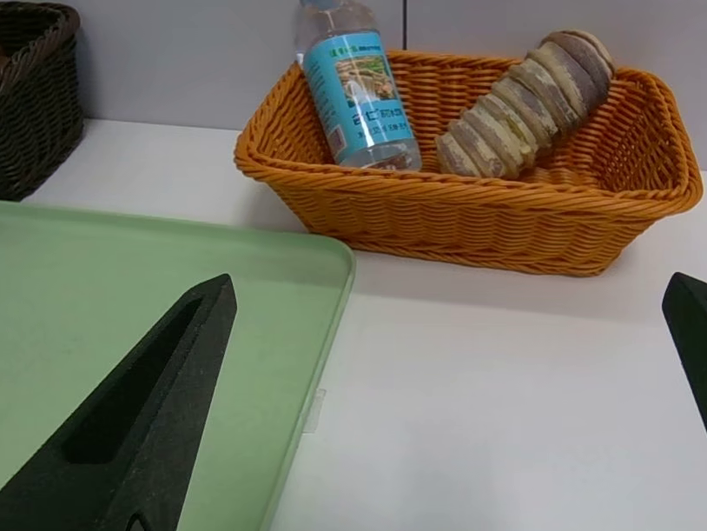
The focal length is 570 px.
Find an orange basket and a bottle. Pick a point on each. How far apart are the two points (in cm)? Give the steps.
Orange basket: at (551, 222), depth ≈ 35.0 cm
Bottle: at (342, 55), depth ≈ 40.2 cm
Gap across the image ≈ 18.6 cm
Depth gap = 40.2 − 35.0 = 5.2 cm
Distance = √(gap across the image² + depth gap²) = √(18.6² + 5.2²) = 19.3 cm
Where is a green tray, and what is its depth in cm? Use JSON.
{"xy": [2, 294], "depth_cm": 39.6}
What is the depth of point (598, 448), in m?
0.313
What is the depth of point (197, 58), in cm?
51.2
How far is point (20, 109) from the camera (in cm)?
43.9
